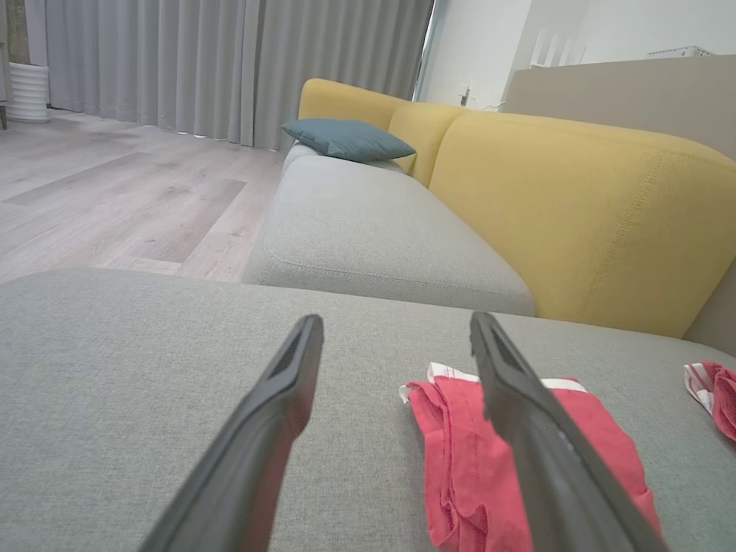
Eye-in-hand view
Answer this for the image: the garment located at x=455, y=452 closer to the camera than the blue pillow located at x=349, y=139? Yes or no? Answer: Yes.
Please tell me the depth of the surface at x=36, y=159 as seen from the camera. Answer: Around 1.94 metres.
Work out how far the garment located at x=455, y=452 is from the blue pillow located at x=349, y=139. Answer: Around 1.63 metres.
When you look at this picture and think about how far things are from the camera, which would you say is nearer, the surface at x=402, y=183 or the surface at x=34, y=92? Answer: The surface at x=402, y=183.
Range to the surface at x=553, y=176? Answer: Around 0.81 metres.
